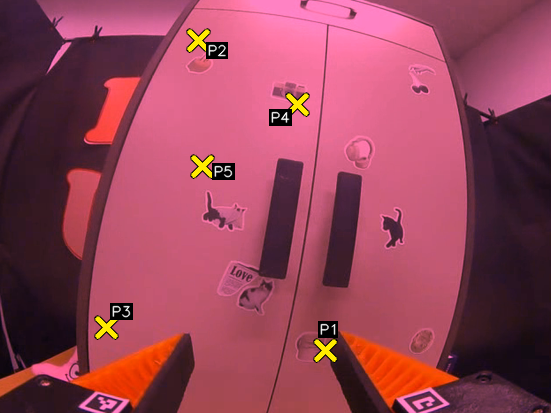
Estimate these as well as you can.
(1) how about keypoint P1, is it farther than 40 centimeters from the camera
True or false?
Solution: false
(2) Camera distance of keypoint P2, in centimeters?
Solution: 37.1 centimeters
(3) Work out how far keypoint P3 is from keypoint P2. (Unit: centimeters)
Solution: 49.3 centimeters
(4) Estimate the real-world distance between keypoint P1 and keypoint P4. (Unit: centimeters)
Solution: 36.8 centimeters
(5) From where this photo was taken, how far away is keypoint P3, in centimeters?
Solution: 27.5 centimeters
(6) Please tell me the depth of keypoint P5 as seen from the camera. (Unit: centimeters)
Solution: 32.9 centimeters
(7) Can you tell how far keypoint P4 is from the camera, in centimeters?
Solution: 36.2 centimeters
